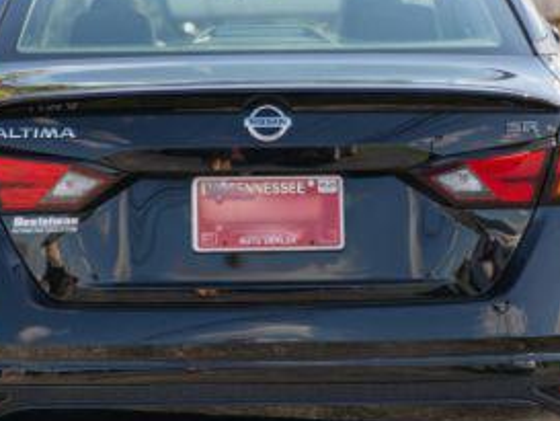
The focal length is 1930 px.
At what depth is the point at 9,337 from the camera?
13.1ft

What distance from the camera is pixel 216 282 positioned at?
3.97m

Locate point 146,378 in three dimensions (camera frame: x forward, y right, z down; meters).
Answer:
(3.94, -0.27, 0.34)

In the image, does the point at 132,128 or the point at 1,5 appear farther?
the point at 1,5

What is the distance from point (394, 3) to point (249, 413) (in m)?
1.38

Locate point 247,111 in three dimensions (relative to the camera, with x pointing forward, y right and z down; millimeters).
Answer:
(4005, -68, -205)

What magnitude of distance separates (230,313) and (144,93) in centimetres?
49

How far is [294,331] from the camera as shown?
3942 mm

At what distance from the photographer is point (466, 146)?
4.02m

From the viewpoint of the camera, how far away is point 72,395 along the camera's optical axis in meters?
3.97

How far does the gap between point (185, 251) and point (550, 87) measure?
35.6 inches

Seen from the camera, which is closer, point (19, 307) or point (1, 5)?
point (19, 307)

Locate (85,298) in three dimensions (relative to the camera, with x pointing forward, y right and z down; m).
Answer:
(3.99, -0.40, 0.18)

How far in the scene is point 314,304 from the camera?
3966mm

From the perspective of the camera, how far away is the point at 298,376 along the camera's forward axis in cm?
394

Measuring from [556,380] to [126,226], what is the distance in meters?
0.95

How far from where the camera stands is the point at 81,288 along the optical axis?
398 cm

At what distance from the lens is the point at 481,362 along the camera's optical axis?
13.0 feet

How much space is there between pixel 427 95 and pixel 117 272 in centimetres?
74

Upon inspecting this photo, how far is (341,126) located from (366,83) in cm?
12
